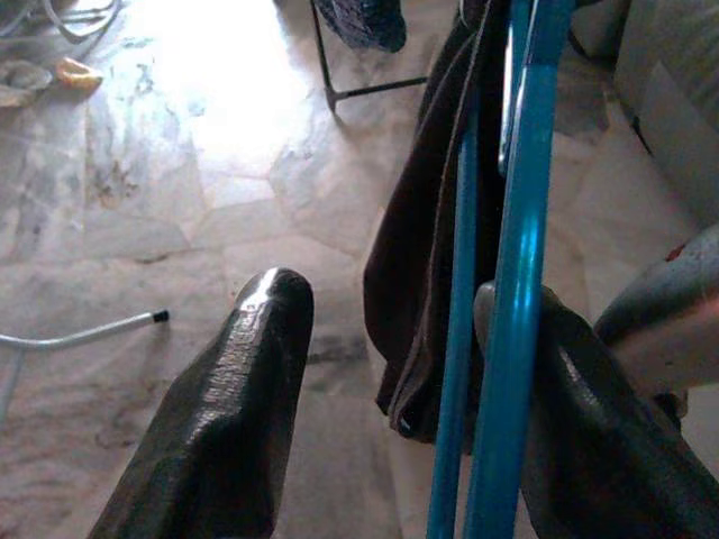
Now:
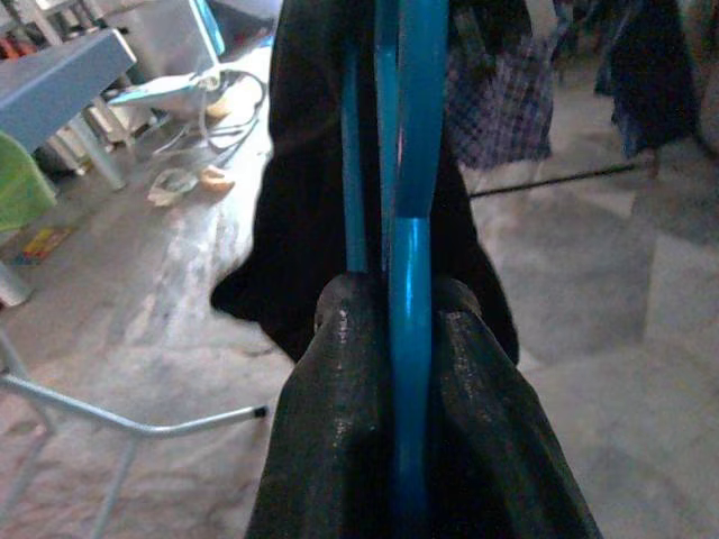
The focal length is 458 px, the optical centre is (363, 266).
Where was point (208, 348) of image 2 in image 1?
[93, 260]
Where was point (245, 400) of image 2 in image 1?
[142, 307]
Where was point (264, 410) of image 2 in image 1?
[166, 315]
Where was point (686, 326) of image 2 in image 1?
[555, 206]
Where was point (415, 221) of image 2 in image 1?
moved
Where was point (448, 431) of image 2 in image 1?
on the gripper
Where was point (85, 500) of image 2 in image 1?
out of view
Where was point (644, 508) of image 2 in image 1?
hidden
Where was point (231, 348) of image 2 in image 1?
[120, 258]
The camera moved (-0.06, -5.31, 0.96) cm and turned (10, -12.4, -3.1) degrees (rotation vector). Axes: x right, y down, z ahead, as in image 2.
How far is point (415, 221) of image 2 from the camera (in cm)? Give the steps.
Same point in image 1: it moved, so can't triangulate
Depth by eye: about 7.3 cm
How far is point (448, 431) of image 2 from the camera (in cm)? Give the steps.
Same point in image 1: it moves with the camera, so can't triangulate
Depth by eye: about 6.0 cm
